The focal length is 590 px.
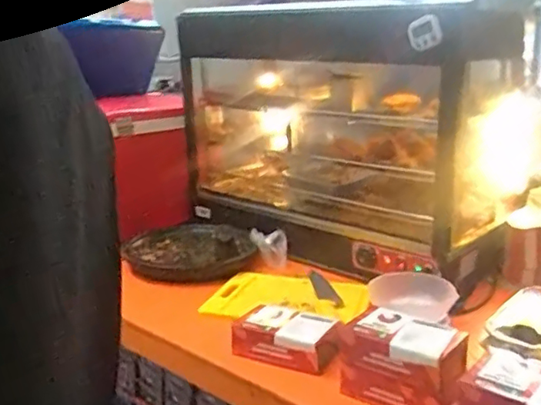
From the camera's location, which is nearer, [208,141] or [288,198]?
[288,198]

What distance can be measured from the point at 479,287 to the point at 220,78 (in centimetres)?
101.2

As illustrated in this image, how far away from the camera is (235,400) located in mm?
1066

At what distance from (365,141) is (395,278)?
341 millimetres

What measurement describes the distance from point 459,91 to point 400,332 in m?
0.581

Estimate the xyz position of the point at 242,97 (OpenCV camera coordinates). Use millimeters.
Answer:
(-88, -335, 1893)

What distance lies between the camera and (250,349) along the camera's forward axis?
1.062m

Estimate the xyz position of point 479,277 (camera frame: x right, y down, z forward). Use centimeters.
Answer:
(53.5, 19.1, 146.8)

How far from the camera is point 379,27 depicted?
48.29 inches

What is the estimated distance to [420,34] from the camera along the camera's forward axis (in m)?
1.131

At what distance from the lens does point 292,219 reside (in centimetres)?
164.6

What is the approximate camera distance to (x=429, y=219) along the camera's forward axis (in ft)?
4.304

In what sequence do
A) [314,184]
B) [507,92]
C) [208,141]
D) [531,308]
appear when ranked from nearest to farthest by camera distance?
[531,308]
[507,92]
[314,184]
[208,141]

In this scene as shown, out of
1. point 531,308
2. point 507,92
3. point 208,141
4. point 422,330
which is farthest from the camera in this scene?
point 208,141

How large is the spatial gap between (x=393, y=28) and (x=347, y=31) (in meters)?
0.141

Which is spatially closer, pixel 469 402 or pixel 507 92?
pixel 469 402

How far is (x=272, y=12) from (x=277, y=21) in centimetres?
4.1

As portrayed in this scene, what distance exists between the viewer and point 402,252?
135.7 centimetres

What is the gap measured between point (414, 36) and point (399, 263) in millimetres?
522

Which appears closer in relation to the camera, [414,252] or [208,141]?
[414,252]

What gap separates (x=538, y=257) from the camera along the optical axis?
4.540 ft

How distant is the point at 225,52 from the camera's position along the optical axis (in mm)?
1582

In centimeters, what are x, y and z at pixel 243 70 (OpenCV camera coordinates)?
(-8.5, -42.1, 187.9)
